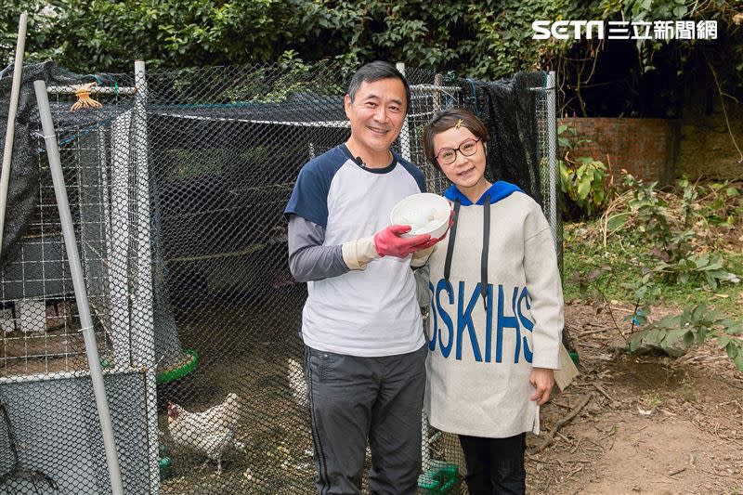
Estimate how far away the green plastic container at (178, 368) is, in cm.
350.8
